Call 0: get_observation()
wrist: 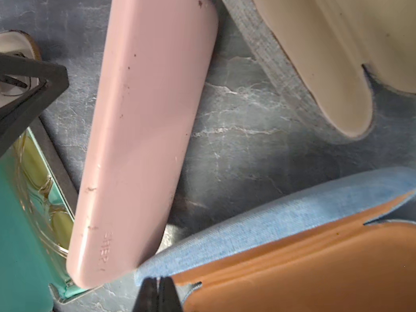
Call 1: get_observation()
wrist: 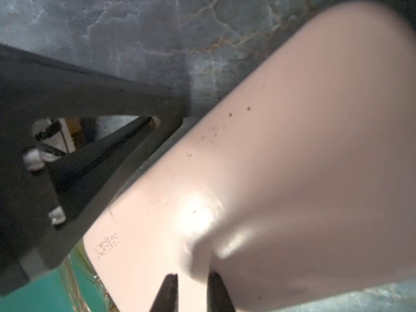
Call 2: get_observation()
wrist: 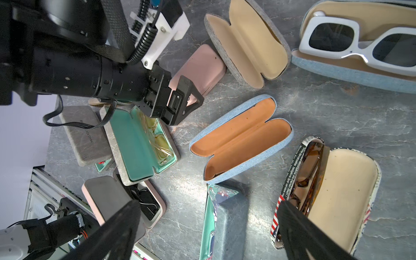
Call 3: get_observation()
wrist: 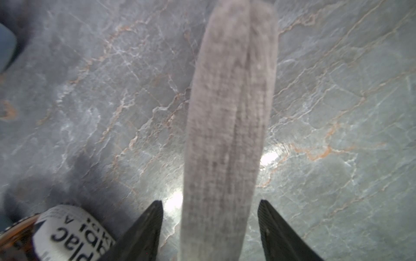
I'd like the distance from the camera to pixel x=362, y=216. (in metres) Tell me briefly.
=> In camera coordinates, pixel x=362, y=216 has a depth of 0.121 m.
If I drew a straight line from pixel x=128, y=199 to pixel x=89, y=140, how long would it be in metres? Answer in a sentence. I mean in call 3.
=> A string stretched from pixel x=128, y=199 to pixel x=89, y=140 would measure 0.061 m.
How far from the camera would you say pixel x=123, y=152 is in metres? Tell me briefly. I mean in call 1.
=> The range from the camera to pixel x=123, y=152 is 0.089 m.
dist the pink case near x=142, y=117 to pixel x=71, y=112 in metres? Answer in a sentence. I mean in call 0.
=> The estimated distance from pixel x=71, y=112 to the pink case near x=142, y=117 is 0.111 m.
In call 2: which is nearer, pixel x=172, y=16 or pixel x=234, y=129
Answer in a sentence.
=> Looking at pixel x=172, y=16 and pixel x=234, y=129, what sits nearer the lens is pixel x=172, y=16.
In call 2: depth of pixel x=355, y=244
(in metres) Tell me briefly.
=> The z-distance from the camera to pixel x=355, y=244 is 0.186 m.
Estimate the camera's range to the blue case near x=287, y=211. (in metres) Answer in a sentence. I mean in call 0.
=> The distance from the camera to the blue case near x=287, y=211 is 0.137 m.
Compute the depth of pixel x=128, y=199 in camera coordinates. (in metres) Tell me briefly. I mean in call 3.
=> The camera sees pixel x=128, y=199 at a depth of 0.139 m.
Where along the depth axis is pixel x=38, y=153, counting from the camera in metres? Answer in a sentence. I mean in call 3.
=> Judging by eye, pixel x=38, y=153 is 0.134 m from the camera.
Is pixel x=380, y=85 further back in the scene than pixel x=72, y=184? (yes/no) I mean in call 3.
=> No.
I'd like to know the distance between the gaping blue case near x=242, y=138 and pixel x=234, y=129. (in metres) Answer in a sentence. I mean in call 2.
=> A string stretched from the gaping blue case near x=242, y=138 to pixel x=234, y=129 would measure 0.020 m.
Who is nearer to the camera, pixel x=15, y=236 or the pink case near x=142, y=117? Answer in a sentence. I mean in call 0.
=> When pixel x=15, y=236 and the pink case near x=142, y=117 are compared by distance to the camera, the closer is the pink case near x=142, y=117.
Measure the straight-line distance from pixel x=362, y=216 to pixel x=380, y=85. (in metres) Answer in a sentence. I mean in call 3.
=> Measured point to point, pixel x=362, y=216 and pixel x=380, y=85 are 0.099 m apart.
